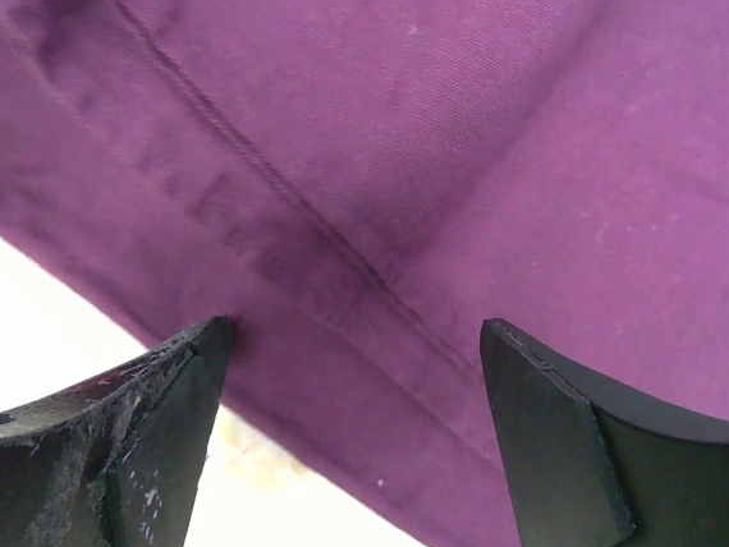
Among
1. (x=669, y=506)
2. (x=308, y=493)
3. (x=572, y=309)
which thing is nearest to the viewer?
(x=669, y=506)

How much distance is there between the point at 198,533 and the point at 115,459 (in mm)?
94

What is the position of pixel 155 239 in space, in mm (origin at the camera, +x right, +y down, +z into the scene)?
(-63, -10, 151)

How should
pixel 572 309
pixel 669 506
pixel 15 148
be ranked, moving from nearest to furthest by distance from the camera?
pixel 669 506, pixel 15 148, pixel 572 309

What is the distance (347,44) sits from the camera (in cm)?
16.1

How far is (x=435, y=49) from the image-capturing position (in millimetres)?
165

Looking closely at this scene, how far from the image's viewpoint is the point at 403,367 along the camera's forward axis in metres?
0.172

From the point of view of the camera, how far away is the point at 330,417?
166 millimetres

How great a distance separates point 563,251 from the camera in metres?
0.185

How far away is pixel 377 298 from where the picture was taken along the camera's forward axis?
16.8 centimetres

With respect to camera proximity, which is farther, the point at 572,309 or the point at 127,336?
the point at 572,309

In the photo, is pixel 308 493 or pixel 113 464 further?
pixel 308 493

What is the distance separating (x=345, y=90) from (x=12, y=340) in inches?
4.91

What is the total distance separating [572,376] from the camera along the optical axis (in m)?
0.103

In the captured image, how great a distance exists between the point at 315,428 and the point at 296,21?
0.430 feet

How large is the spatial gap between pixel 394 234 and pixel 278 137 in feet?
0.160

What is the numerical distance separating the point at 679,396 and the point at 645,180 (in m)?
0.088

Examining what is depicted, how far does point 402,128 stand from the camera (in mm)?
163

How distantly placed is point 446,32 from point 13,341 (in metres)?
0.165

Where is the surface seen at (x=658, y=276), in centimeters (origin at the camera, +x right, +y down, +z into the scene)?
(11.6, 0.1, 19.5)

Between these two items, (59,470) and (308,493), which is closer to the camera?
(59,470)

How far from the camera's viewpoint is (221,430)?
6.25 inches

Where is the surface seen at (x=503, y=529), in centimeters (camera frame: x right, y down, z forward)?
(5.1, 9.4, 18.3)
